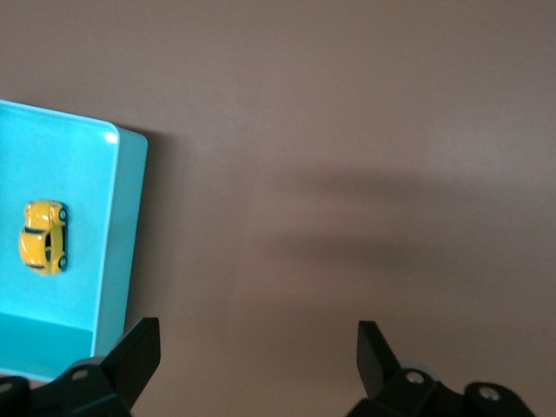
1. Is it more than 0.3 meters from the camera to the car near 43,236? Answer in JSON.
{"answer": true}
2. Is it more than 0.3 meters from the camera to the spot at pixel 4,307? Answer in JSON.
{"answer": true}
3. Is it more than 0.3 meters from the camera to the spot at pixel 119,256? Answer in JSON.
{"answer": true}
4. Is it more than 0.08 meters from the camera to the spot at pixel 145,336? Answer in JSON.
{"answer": true}
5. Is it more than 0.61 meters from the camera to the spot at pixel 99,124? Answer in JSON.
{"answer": false}
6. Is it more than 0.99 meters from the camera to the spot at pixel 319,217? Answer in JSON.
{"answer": false}
